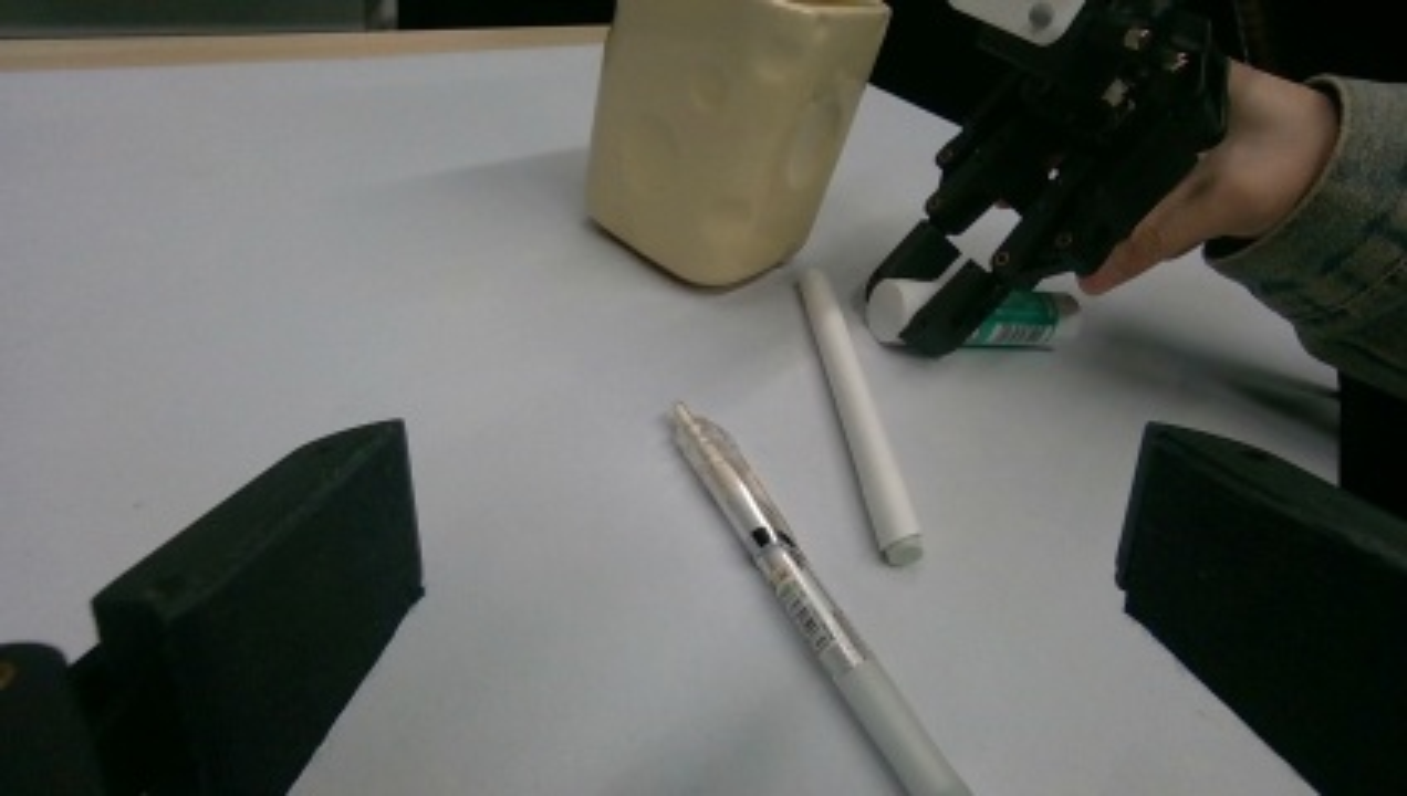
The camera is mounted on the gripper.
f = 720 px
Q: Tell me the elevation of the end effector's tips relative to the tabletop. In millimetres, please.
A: 80mm
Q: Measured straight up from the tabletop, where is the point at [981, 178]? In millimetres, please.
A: 64mm
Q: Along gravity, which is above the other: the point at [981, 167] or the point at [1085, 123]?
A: The point at [1085, 123]
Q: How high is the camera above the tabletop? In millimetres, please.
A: 155mm
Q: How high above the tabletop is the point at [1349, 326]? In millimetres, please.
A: 61mm
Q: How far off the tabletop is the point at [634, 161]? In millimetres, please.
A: 42mm
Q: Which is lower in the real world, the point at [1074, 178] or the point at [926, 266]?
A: The point at [926, 266]
